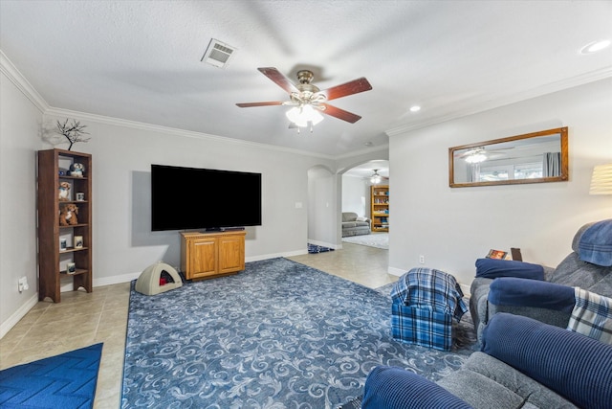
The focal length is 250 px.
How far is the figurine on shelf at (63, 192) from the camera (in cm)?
317.6
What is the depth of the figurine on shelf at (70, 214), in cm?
318.4
